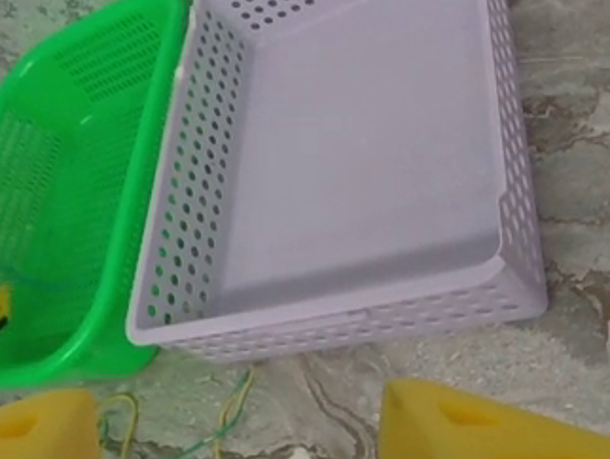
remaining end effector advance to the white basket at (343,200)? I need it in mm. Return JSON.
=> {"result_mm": 393}
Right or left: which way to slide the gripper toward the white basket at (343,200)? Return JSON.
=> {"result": "right"}
